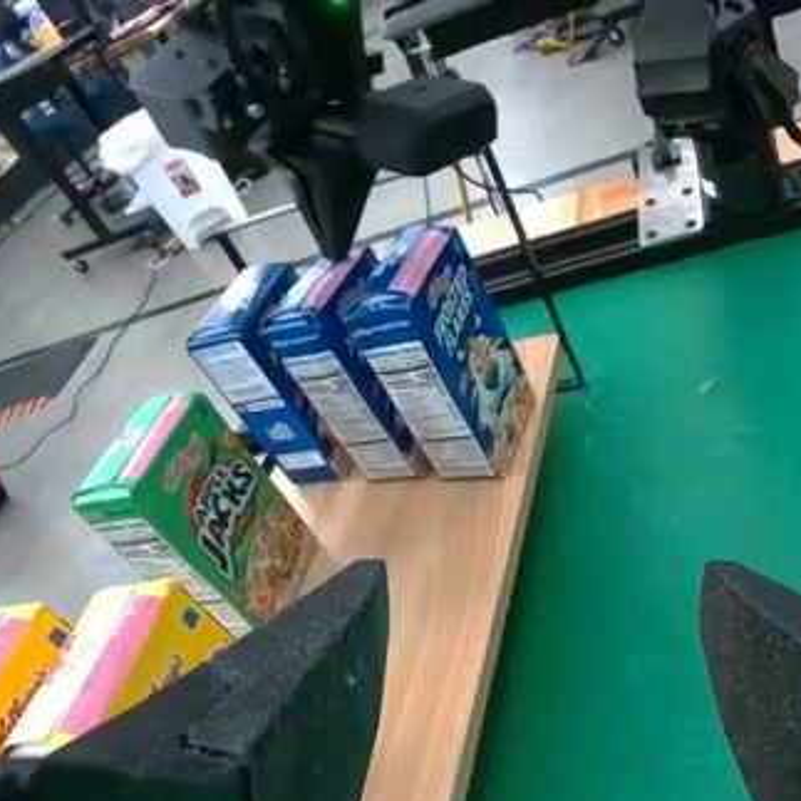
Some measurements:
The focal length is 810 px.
Considering only the image's vertical axis, to reach the small blue printed cereal box located at column 303, row 326, which way does the green box located at column 182, row 504 need to move? Format: JSON
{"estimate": "up"}
Seen in this image, does the gripper lie left or right of the green box located at column 182, row 504? Format: JSON
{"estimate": "right"}
Given that the small blue printed cereal box located at column 303, row 326 won't move, must the green box located at column 182, row 504 go left or right to reach it? Format: JSON
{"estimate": "right"}
Would the fingertips overshoot the small blue printed cereal box located at column 303, row 326 if the gripper advanced 50 cm? Format: JSON
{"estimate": true}
